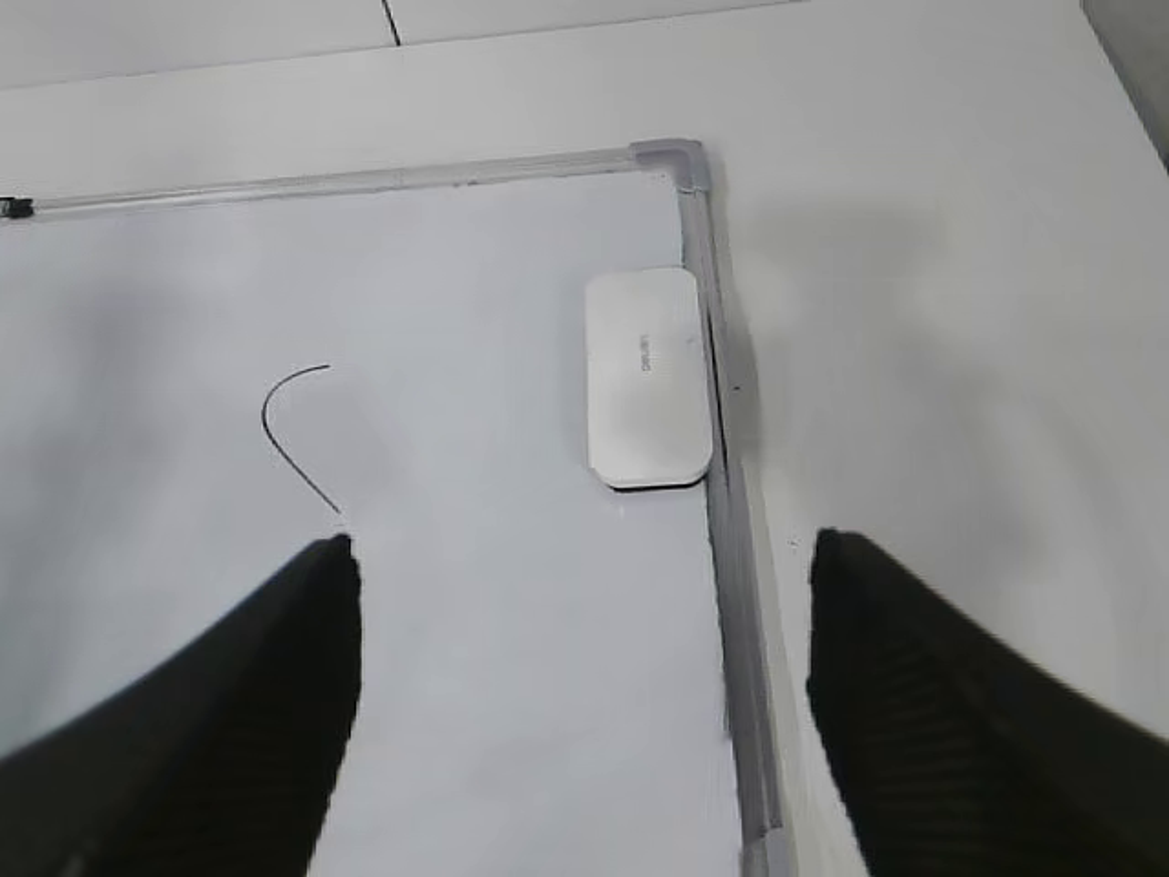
The white eraser near (651, 439) has a depth from the camera of 0.440 m.
The breadth of the white eraser near (651, 439) is about 0.061 m.
